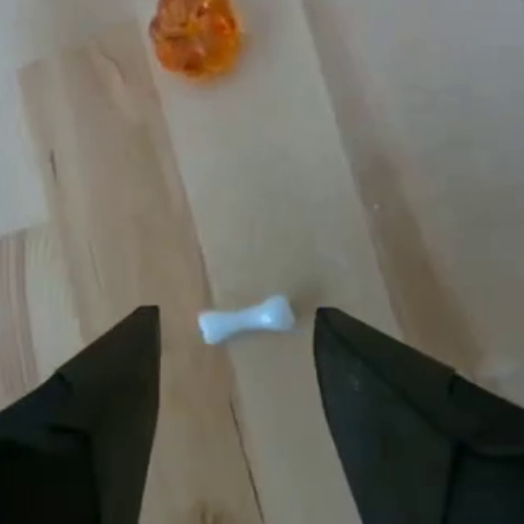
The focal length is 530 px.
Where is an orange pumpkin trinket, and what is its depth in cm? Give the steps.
Position in the image: (195, 30)
Edges: (150, 31), (240, 31)
Span in the image = 240 - 150 = 90 px
Physical span ~ 2.4 cm
Depth = focal length * physical span / span in the image = 530 * 2.4 / 90 = 14.1 cm
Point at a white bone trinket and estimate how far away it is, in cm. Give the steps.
Position in the image: (247, 318)
Edges: (200, 328), (293, 310)
Span in the image = sqrt((293 - 200)**2 + (328 - 310)**2) = 95 px
Physical span ~ 2.5 cm
Depth = focal length * physical span / span in the image = 530 * 2.5 / 95 = 13.9 cm
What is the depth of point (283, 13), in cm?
13.4
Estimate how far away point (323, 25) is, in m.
0.130
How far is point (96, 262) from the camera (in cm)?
15.4
